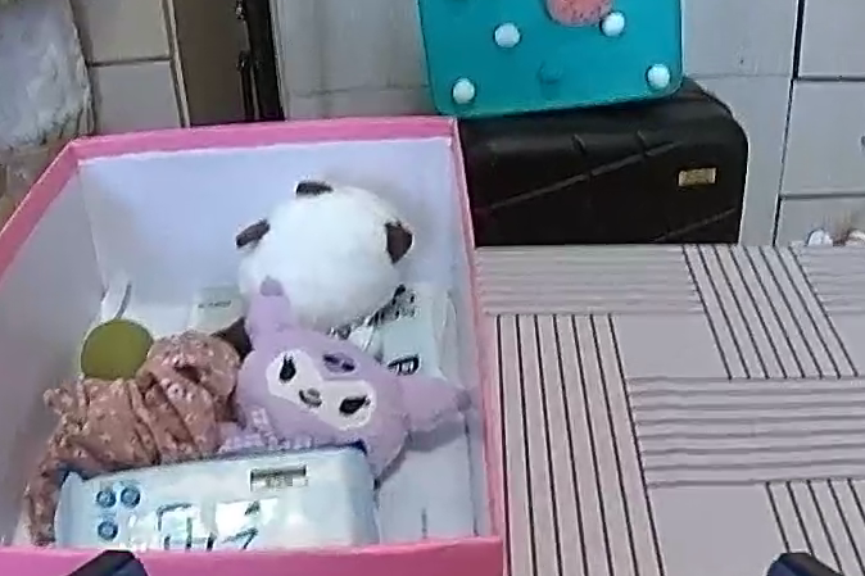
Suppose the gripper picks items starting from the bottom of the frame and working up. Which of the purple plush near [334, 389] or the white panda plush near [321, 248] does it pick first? The purple plush.
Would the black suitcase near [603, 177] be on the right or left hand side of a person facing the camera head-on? Left.
